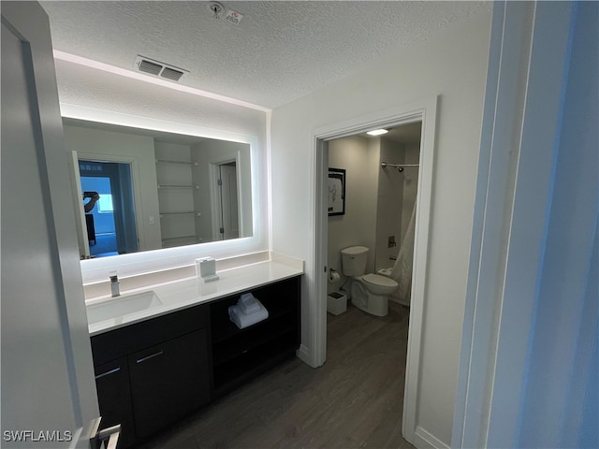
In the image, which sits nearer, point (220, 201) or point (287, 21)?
point (287, 21)

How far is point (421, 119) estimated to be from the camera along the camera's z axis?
1.36m

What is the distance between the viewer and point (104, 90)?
5.23 ft

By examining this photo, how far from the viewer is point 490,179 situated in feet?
1.32

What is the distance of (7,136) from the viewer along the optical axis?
44 centimetres

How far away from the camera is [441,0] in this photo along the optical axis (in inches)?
40.3

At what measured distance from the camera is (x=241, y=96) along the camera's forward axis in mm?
2020

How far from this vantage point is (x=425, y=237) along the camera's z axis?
138 centimetres

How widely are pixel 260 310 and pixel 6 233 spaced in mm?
1699

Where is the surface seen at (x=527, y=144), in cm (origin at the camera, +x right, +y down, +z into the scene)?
(34, -12, 35)

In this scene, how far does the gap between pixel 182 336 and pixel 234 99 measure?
1.92m

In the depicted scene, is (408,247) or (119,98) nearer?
(119,98)

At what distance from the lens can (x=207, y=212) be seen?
2203mm

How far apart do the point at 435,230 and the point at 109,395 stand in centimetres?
202

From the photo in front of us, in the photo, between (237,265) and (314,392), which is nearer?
(314,392)

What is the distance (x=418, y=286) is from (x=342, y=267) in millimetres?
1927

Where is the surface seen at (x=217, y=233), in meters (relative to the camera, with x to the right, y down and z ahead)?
(-0.77, 0.08, 2.26)

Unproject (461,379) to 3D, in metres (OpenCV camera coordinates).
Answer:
(0.32, 0.30, 0.47)

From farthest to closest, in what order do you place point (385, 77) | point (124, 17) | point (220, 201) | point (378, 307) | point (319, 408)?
point (378, 307), point (220, 201), point (319, 408), point (385, 77), point (124, 17)

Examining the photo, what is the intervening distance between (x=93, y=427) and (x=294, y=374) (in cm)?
169

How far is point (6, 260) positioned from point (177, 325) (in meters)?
1.28

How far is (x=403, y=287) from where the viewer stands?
3350mm

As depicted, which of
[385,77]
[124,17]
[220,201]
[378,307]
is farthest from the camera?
[378,307]
